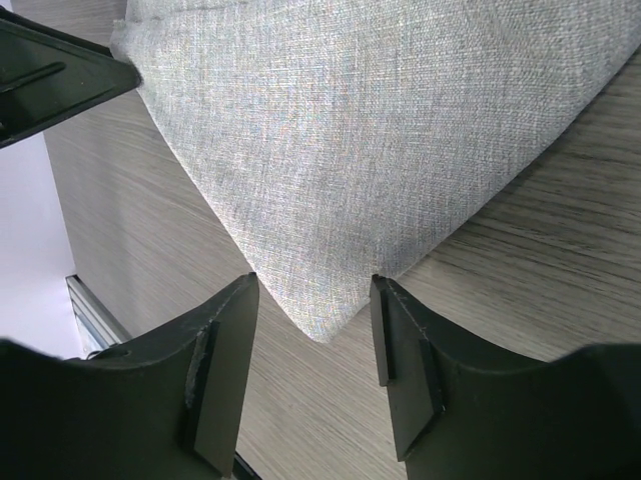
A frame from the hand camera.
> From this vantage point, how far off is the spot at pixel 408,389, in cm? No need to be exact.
About 10 centimeters.
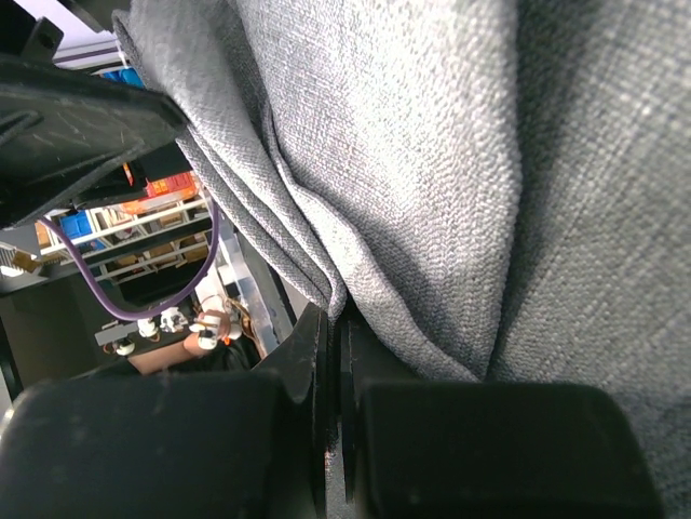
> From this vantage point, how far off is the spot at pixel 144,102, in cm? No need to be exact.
About 11 centimeters.
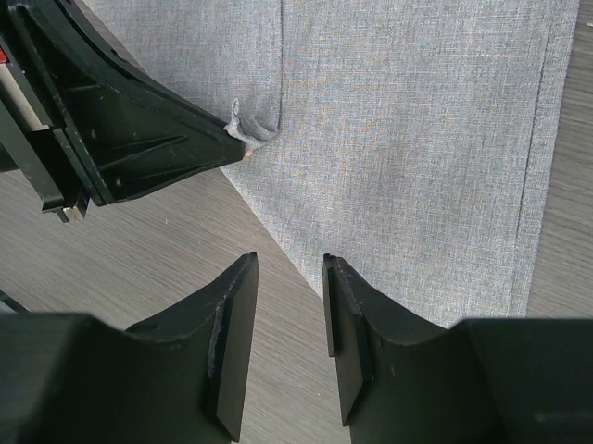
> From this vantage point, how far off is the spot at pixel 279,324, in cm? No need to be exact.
About 27 centimeters.
